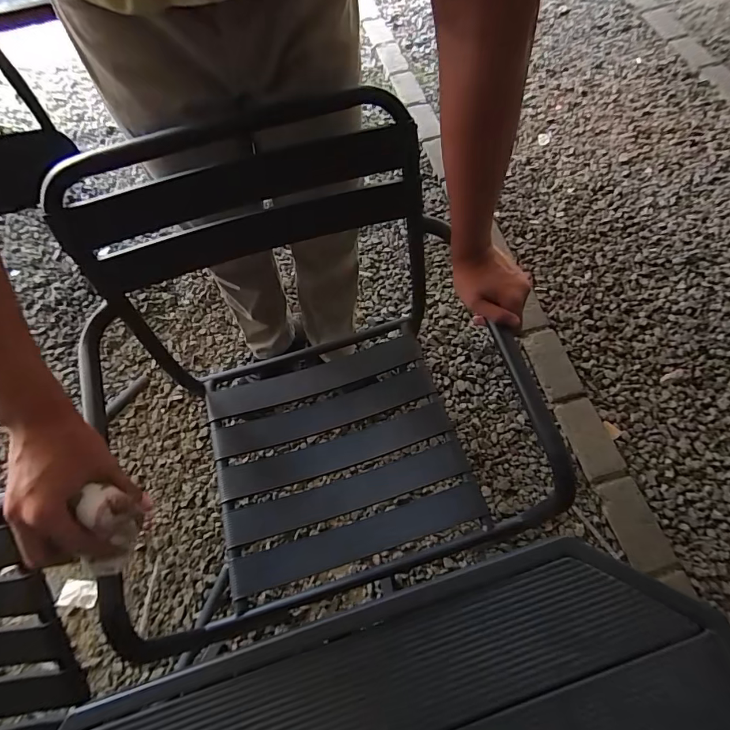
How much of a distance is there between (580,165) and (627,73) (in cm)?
65.7

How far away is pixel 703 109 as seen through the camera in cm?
168.3

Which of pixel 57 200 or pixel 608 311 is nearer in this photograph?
pixel 57 200

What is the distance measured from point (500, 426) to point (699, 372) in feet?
2.063

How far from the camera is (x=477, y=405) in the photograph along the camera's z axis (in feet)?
3.868

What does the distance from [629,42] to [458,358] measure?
5.917 feet

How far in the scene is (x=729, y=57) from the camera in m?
1.842

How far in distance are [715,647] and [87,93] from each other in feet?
8.284

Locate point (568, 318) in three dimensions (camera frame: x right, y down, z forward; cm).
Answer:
(63.2, -14.6, 128.6)

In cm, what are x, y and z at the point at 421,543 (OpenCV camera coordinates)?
(14.3, 44.6, 105.0)

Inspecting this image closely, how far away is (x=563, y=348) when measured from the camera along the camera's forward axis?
124.1cm

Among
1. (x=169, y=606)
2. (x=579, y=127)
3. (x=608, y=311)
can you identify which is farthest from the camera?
(x=579, y=127)

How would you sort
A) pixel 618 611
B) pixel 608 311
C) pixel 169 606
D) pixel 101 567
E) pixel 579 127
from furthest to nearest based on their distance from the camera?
pixel 579 127 > pixel 608 311 > pixel 169 606 > pixel 101 567 > pixel 618 611

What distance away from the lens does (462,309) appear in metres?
1.307

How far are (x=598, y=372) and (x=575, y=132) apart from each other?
1.044 meters

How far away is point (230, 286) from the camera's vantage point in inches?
35.48

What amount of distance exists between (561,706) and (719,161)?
2.004 metres

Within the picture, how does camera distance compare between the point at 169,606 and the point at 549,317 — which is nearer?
the point at 169,606

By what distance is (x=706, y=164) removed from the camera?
1.561 metres

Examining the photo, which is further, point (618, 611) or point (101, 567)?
point (101, 567)

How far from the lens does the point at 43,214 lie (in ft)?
1.571

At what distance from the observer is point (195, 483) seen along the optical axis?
1122mm

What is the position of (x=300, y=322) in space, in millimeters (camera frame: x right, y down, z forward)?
(-192, -128, 1249)
